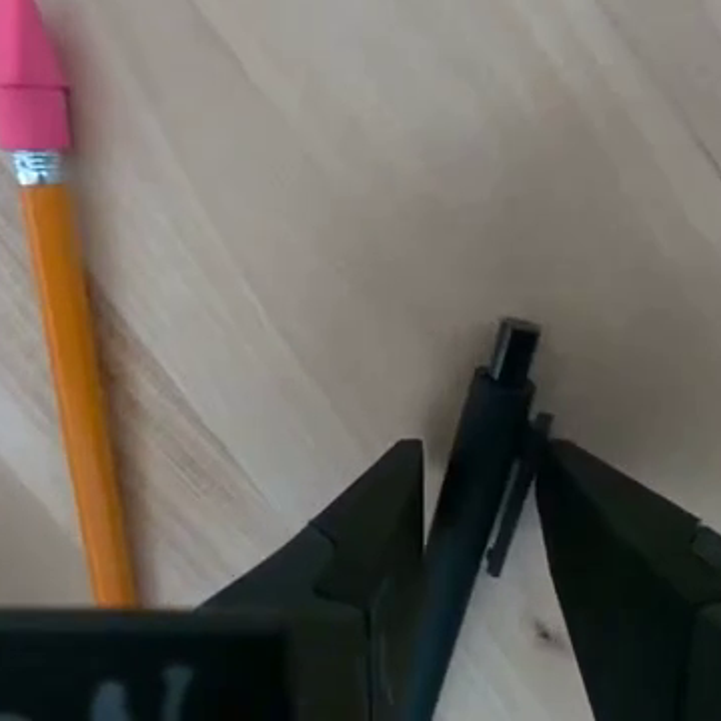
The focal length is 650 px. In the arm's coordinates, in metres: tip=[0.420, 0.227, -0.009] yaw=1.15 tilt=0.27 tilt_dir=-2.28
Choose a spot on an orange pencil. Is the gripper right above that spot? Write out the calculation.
Orange pencil: pixel (19, 69)
Spot straight below the gripper: (488, 468)
Offset right in the picture ≈ -0.077 m
Offset up in the picture ≈ 0.064 m
Picture right, in the arm's axes = (cos(yaw), sin(yaw)) = (cos(1.15), sin(1.15)) = (0.408, 0.913)
Picture up, in the arm's axes = (-sin(yaw), cos(yaw)) = (-0.913, 0.408)
Move = offset right × picture right + offset up × picture up = -0.077 × (0.408, 0.913) + 0.064 × (-0.913, 0.408) = (-0.090, -0.044) m
Goal = tip + move = (0.420, 0.227) + (-0.090, -0.044) = (0.330, 0.183) m
Length of the move = √((-0.090)² + (-0.044)²) = 0.100 m
Lined up (within 0.02 m)? 0.100 ≥ 0.02, so no
